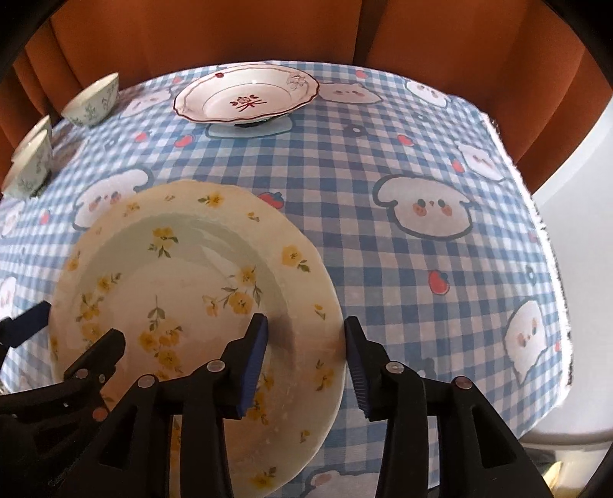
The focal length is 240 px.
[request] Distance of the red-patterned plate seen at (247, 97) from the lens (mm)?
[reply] ~250 mm
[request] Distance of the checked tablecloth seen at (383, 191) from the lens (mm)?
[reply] ~207 mm
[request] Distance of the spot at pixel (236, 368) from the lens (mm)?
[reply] ~77 mm
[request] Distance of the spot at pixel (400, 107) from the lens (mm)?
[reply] ~290 mm
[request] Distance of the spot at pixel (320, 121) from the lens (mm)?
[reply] ~246 mm
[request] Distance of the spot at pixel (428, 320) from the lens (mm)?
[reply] ~161 mm
